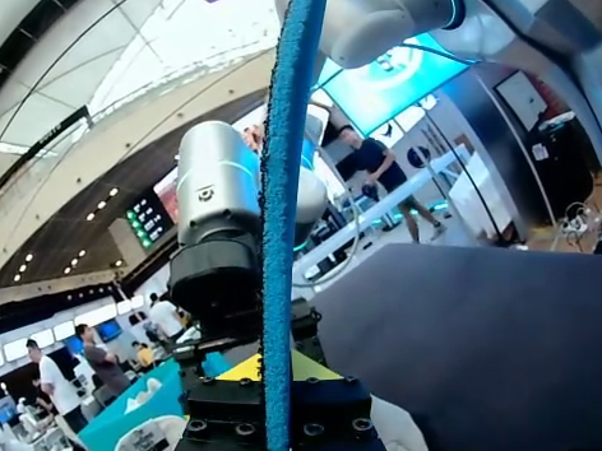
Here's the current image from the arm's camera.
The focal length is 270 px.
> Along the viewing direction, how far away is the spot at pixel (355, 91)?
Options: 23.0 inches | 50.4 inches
50.4 inches
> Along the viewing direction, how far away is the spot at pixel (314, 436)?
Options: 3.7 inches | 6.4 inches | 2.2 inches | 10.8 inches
2.2 inches
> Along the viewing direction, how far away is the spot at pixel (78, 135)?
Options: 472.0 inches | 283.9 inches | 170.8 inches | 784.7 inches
170.8 inches
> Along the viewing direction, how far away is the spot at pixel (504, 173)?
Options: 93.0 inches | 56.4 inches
56.4 inches
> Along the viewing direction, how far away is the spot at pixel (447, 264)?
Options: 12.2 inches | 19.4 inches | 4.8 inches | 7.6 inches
19.4 inches
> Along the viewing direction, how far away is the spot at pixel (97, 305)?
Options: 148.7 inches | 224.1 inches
224.1 inches
